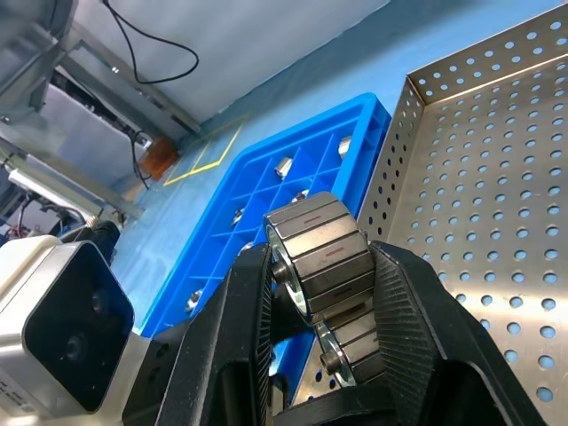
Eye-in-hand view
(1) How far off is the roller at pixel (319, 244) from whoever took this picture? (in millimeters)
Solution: about 92mm
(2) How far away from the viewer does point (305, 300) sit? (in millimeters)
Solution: about 89mm
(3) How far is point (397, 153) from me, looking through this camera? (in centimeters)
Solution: about 30.1cm
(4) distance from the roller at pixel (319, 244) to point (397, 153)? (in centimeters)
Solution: about 23.6cm
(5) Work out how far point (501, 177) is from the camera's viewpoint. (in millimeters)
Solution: about 251mm
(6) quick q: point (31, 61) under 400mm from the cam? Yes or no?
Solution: no
